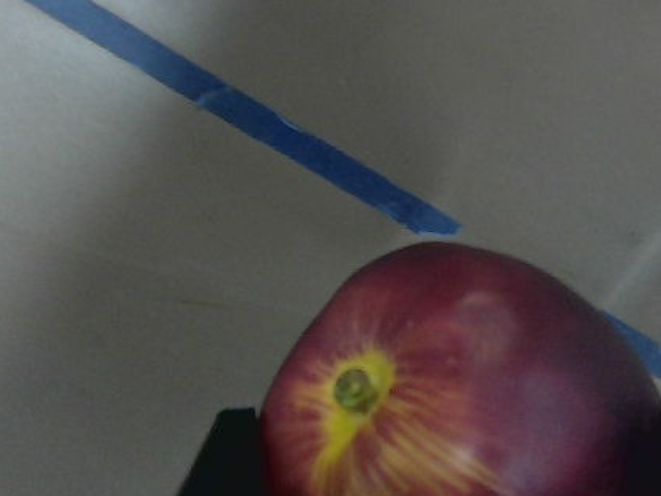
Vertically, in the tool's frame, how far is it from the tool tip's line to the red apple near (456,402) in centimeters? Answer in a sentence. Answer: Aligning the fingers with the red apple near (456,402), as seen in the wrist camera, takes a vertical move of 2.1 cm up.
left/right distance from the fingertips to the red apple near (456,402)
Report lengths in centimeters. Answer in a sentence. Answer: The off-center distance of the red apple near (456,402) from the gripper centerline is 0.3 cm left.
